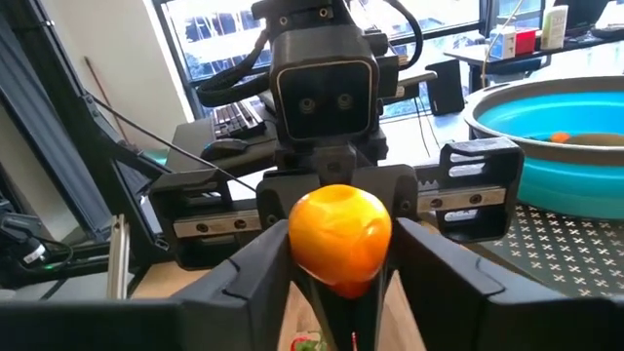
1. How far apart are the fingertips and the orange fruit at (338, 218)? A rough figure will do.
2 cm.
